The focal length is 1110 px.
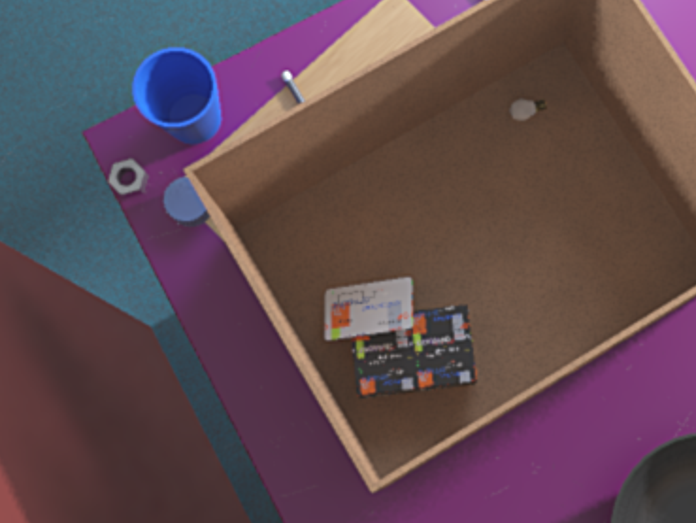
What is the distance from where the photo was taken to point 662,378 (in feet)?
3.51

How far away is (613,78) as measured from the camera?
1.06m

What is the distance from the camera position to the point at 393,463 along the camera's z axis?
106.9cm

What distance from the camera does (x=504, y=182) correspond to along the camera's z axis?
43.93 inches

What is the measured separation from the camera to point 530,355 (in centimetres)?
108.0

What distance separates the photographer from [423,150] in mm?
1128

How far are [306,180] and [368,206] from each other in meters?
0.07

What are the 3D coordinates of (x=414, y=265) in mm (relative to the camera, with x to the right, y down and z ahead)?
(66, 4, 1105)

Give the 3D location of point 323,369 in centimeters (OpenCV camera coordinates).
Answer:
(-2.4, 10.6, 109.1)

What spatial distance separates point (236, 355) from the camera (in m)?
1.10

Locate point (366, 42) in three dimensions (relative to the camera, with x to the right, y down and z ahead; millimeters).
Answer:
(20, -228, 1157)

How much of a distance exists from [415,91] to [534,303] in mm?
242

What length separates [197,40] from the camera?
2.18 metres

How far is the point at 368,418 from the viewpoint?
107.9 cm
